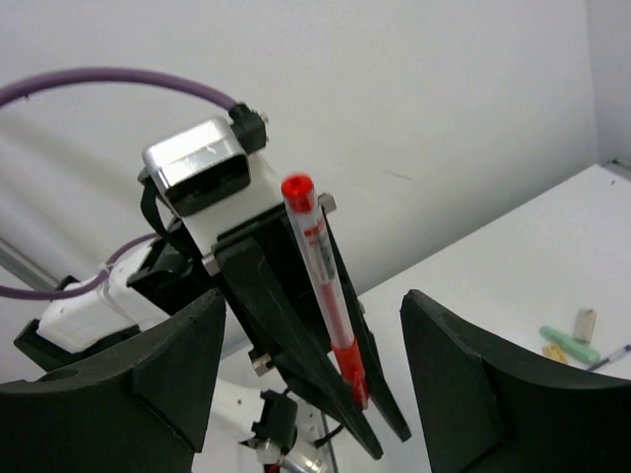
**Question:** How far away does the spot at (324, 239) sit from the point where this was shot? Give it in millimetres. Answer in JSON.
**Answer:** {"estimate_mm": 112}

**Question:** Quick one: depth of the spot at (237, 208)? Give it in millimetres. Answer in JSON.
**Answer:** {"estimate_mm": 216}

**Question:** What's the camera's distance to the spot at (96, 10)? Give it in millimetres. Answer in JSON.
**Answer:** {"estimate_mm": 577}

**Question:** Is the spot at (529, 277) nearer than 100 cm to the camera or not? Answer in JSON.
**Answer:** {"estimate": true}

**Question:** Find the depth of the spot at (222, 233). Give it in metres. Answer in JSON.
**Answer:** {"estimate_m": 0.216}

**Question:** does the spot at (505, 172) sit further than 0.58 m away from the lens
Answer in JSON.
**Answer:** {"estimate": true}

